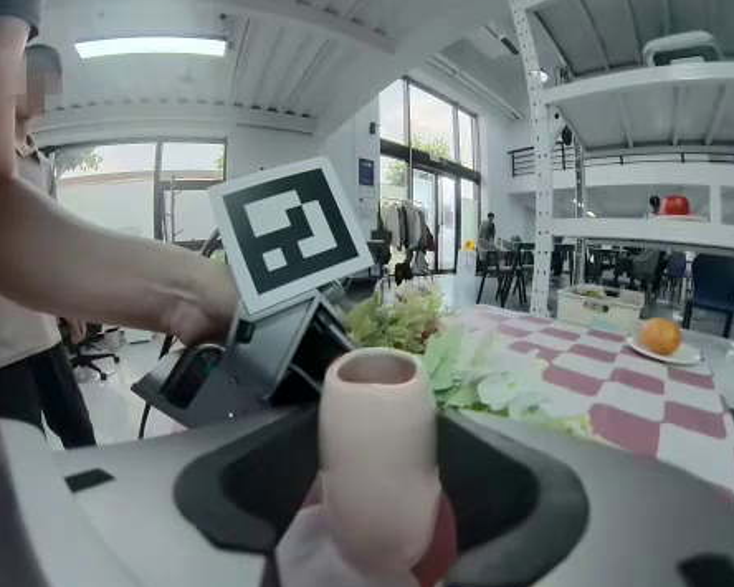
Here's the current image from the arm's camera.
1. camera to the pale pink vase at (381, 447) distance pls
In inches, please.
3.2 in.
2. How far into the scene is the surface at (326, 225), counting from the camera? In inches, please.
4.7 in.
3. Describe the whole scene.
A pale pink vase stands in the foreground by a gripper, with a square black-and-white marker and a person's arm to the left. Behind it are leafy flowers and a checkered tablecloth with an orange fruit on a plate. The background shows white metal shelves, tall windows, hanging clothes, chairs and a person in the distance.
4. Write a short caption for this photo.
A gripper holds a pale pink vase near a table with a checkered cloth in a bright, high-ceilinged room.
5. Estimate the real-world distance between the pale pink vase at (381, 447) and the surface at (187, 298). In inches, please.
5.1 in.
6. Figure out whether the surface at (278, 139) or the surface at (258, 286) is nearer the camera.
The surface at (258, 286).
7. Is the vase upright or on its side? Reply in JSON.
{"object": "vase", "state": "upright"}
